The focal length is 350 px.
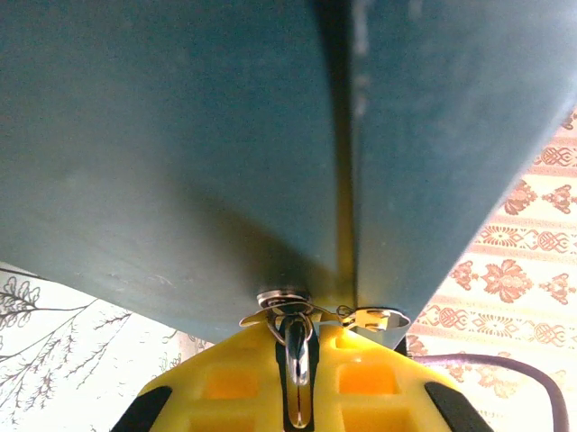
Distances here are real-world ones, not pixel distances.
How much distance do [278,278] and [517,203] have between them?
0.615 metres

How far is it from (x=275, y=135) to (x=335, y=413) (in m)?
0.045

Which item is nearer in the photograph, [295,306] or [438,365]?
[295,306]

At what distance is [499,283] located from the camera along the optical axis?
548mm

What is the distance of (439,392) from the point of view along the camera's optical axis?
0.061 m

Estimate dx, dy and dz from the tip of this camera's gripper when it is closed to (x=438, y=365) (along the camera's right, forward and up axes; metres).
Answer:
(0.227, 0.449, -0.198)

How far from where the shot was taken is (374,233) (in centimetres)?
5.7

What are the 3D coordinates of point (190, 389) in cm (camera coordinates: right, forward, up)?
(-1.8, 6.3, -3.1)

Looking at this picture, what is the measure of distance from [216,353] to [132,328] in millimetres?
73

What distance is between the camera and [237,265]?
7.1cm

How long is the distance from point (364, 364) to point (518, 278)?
0.585 meters

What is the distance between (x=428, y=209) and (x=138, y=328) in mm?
126

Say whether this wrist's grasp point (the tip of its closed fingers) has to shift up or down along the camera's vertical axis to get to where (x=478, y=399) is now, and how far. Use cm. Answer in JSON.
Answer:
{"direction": "down", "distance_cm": 24.1}

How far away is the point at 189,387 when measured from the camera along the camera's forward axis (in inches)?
2.52

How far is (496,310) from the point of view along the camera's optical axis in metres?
0.541

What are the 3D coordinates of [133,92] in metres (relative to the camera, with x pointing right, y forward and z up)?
(-0.016, 0.036, 0.013)

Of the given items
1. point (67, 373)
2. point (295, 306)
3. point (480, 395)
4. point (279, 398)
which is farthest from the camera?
point (480, 395)

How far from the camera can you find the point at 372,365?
0.235 feet

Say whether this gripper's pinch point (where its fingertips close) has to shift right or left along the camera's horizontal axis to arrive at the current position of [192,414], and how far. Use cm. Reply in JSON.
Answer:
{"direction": "left", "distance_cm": 1.8}

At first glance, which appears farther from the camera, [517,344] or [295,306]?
[517,344]

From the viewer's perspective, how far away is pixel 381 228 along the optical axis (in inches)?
2.18

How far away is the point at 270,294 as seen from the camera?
8.4cm

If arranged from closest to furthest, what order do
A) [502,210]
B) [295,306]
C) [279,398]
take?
[279,398] → [295,306] → [502,210]

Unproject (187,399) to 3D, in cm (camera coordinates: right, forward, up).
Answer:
(-1.8, 6.0, -3.2)

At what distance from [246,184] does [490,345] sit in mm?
611

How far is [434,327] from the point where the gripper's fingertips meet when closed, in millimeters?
532

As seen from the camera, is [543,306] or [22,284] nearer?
[22,284]
